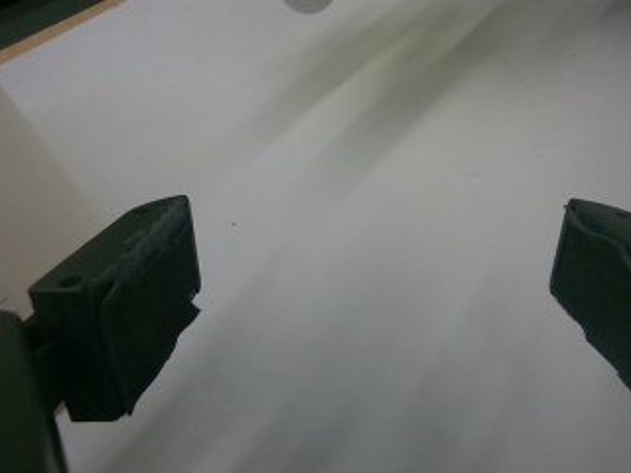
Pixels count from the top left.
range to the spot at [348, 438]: 12 centimeters
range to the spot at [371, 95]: 22 centimeters
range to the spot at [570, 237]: 8 centimeters
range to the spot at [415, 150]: 19 centimeters
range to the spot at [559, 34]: 23 centimeters
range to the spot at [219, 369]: 14 centimeters
